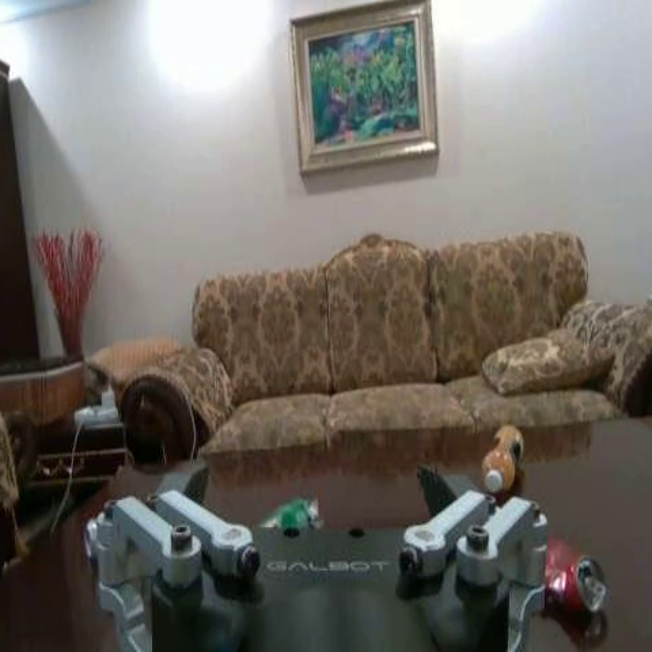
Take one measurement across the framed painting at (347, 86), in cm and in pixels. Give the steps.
Actual span ≈ 78.1 cm
Opposite edges: (296, 90), (434, 80)
Span in pixels = sqrt((434 - 296)^2 + (90 - 80)^2) = 138 px
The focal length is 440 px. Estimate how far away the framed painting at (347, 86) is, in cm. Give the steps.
Distance from the camera = focal length * actual span / span in pixels = 440 * 78.1 / 138 = 249.0 cm
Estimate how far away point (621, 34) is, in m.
2.346
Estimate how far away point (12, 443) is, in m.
1.486
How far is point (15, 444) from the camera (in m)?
1.497
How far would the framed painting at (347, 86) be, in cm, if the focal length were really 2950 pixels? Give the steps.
Distance from the camera = focal length * actual span / span in pixels = 2950 * 78.1 / 138 = 1669.5 cm
